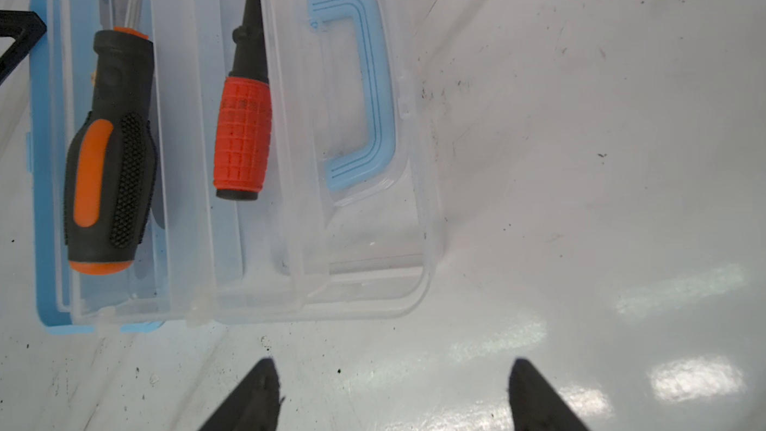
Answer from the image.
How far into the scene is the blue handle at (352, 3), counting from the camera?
25.9 centimeters

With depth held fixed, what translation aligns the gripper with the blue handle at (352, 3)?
left: 2.4 centimeters, up: 7.2 centimeters

